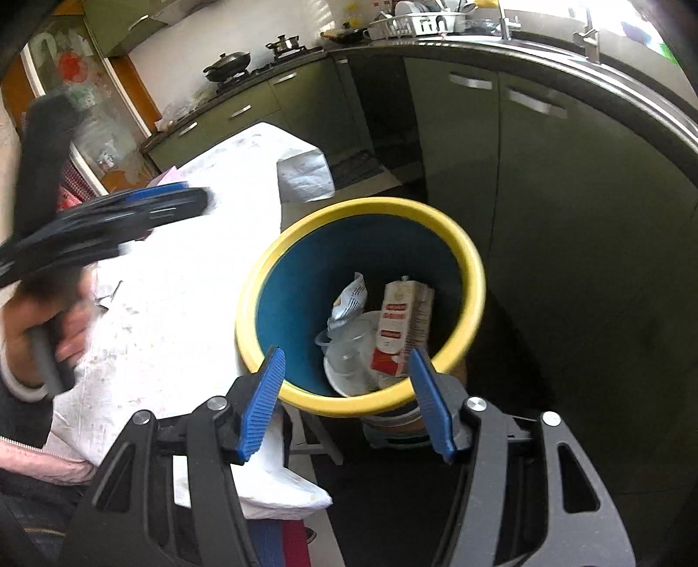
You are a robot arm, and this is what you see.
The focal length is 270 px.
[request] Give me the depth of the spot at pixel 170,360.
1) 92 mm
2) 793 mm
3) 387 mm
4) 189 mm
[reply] 4) 189 mm
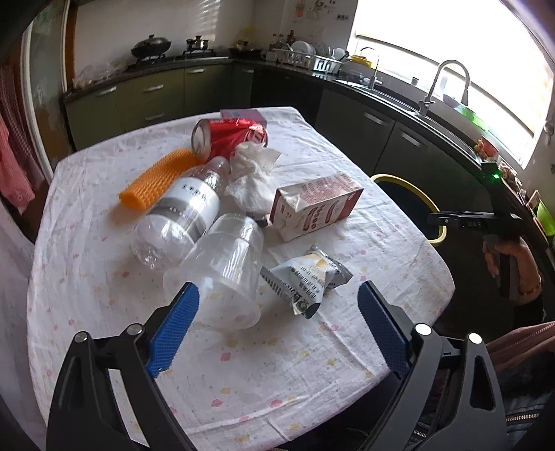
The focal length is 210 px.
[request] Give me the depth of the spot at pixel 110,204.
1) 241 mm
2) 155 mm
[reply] 1) 241 mm
